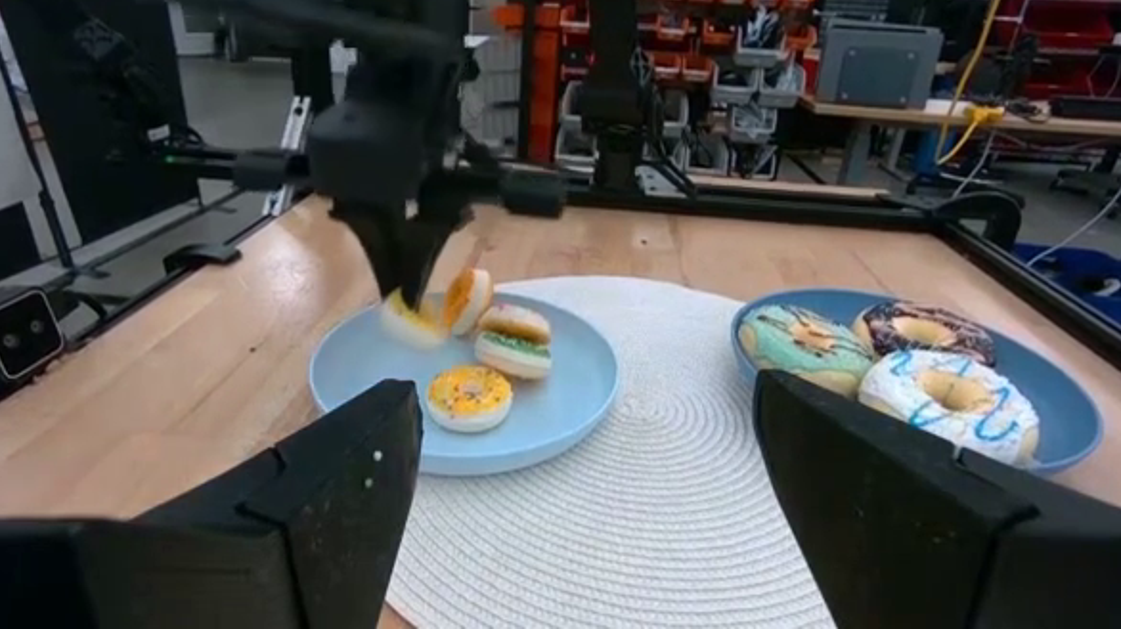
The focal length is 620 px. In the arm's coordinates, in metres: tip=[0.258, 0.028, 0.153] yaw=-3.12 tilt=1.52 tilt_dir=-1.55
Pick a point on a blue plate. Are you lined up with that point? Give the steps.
Blue plate: at (1070, 429)
Where the gripper would land if lowered vertically: below the image
Error right in the image ≈ 0.285 m
Error up in the image ≈ 0.182 m
Image right, in the arm's axes = (cos(yaw), sin(yaw)) = (cos(-3.12), sin(-3.12)) = (-1.000, -0.022)
Image up, in the arm's axes = (-sin(yaw), cos(yaw)) = (0.022, -1.000)
Move = error right · image right + error up · image up = 0.285 · (-1.000, -0.022) + 0.182 · (0.022, -1.000) = (-0.281, -0.188) m
Target = tip + move = (0.258, 0.028) + (-0.281, -0.188) = (-0.023, -0.160) m
Length of the move = √((-0.281)² + (-0.188)²) = 0.338 m
Lined up (within 0.02 m)? 0.338 ≥ 0.02, so no
